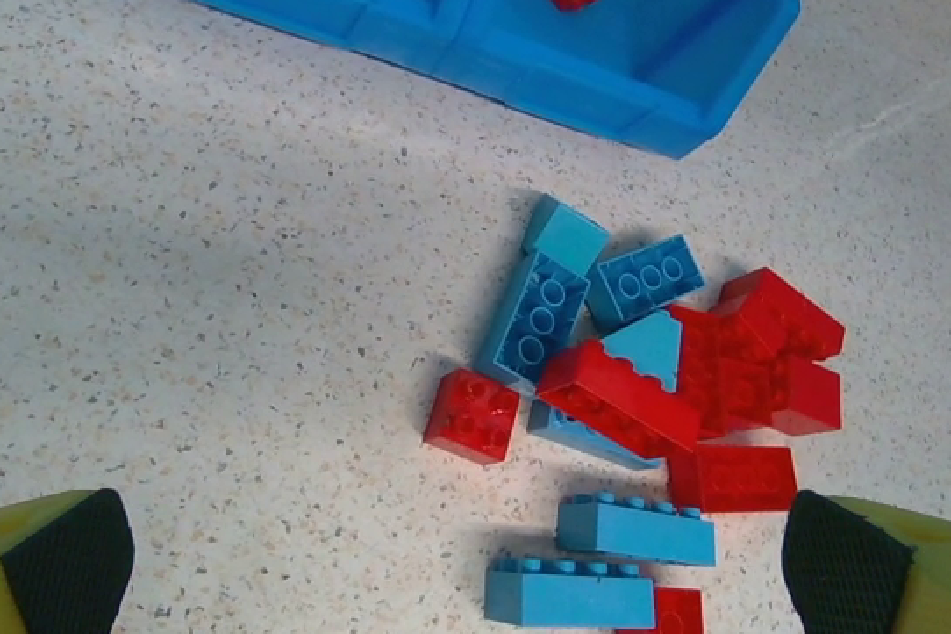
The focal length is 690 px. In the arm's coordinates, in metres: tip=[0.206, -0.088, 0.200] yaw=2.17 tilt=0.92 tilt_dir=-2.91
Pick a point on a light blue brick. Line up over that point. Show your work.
Light blue brick: pixel (562, 234)
Spot straight below the gripper: (242, 535)
Offset right in the image ≈ 0.134 m
Offset up in the image ≈ 0.139 m
Image right, in the arm's axes = (cos(yaw), sin(yaw)) = (cos(2.17), sin(2.17)) = (-0.564, 0.826)
Image up, in the arm's axes = (-sin(yaw), cos(yaw)) = (-0.826, -0.564)
Move = offset right × image right + offset up × image up = 0.134 × (-0.564, 0.826) + 0.139 × (-0.826, -0.564) = (-0.190, 0.032) m
Goal = tip + move = (0.206, -0.088) + (-0.190, 0.032) = (0.016, -0.056) m
Distance to move = √((-0.190)² + 0.032²) = 0.193 m
Lined up before moving (within 0.02 m)? 0.193 ≥ 0.02, so no
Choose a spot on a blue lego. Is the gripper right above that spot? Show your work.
Blue lego: pixel (530, 594)
Spot straight below the gripper: (242, 535)
Offset right in the image ≈ 0.106 m
Offset up in the image ≈ -0.020 m
Image right, in the arm's axes = (cos(yaw), sin(yaw)) = (cos(2.17), sin(2.17)) = (-0.564, 0.826)
Image up, in the arm's axes = (-sin(yaw), cos(yaw)) = (-0.826, -0.564)
Move = offset right × image right + offset up × image up = 0.106 × (-0.564, 0.826) + (-0.020) × (-0.826, -0.564) = (-0.043, 0.099) m
Goal = tip + move = (0.206, -0.088) + (-0.043, 0.099) = (0.163, 0.011) m
Distance to move = √((-0.043)² + 0.099²) = 0.108 m
Lined up (within 0.02 m)? 0.108 ≥ 0.02, so no
